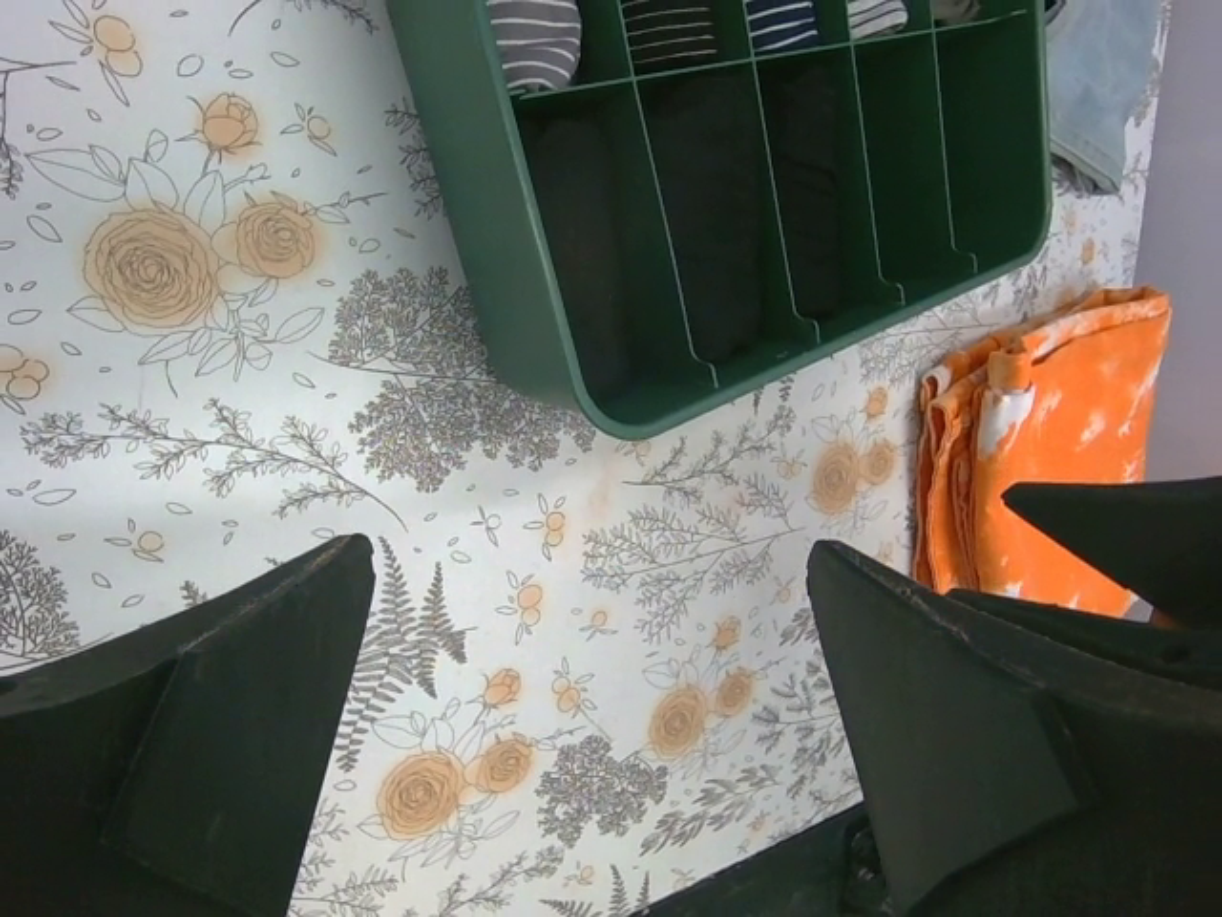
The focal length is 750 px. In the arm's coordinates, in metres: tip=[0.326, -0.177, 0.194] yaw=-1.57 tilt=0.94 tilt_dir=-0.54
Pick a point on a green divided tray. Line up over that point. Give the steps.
Green divided tray: at (944, 190)
Going straight down, the gripper lands at: (334, 467)
Offset right in the picture ≈ 0.273 m
Offset up in the picture ≈ 0.128 m
Picture right, in the arm's axes = (cos(yaw), sin(yaw)) = (cos(-1.57), sin(-1.57)) = (0.001, -1.000)
Picture up, in the arm's axes = (-sin(yaw), cos(yaw)) = (1.000, 0.001)
Move = offset right × picture right + offset up × picture up = 0.273 × (0.001, -1.000) + 0.128 × (1.000, 0.001) = (0.128, -0.273) m
Target = tip + move = (0.326, -0.177) + (0.128, -0.273) = (0.454, -0.450) m
Length of the move = √(0.128² + (-0.273)²) = 0.302 m
Lined up already (within 0.02 m)? 0.302 ≥ 0.02, so no
